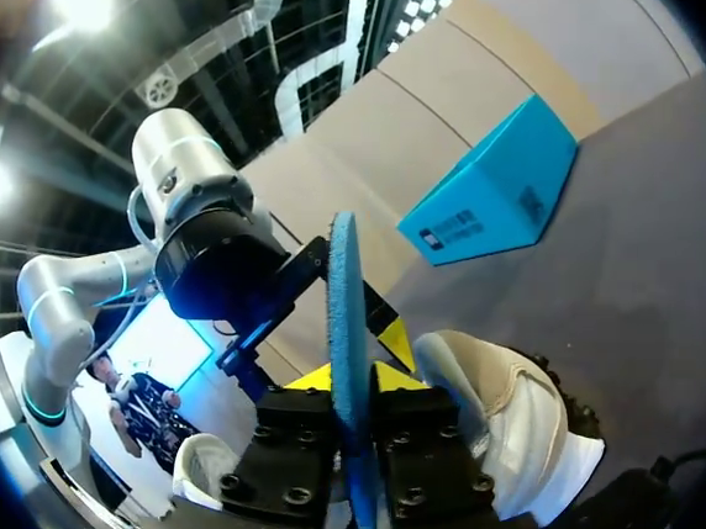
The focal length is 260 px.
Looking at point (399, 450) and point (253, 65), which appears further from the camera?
point (253, 65)

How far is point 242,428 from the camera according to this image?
159.0 centimetres

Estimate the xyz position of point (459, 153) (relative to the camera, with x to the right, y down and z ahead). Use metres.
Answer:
(0.795, -0.836, 1.706)

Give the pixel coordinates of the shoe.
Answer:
(514, 421)

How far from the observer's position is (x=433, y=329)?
373 millimetres

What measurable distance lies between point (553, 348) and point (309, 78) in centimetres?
626.6

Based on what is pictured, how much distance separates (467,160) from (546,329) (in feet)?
1.966

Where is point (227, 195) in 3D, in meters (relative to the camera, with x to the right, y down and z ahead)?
(-0.105, -0.058, 0.194)

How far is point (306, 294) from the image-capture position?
1685mm

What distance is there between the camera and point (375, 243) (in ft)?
5.723

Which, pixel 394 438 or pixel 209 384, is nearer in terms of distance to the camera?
pixel 394 438

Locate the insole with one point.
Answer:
[343, 310]

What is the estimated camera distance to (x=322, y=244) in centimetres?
17.0

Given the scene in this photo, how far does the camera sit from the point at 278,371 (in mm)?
1808

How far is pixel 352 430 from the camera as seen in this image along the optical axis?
0.072m

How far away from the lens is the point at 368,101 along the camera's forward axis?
1717 mm

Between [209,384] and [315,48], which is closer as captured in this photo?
[209,384]

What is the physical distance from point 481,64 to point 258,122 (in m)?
5.236

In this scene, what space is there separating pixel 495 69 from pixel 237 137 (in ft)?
17.809
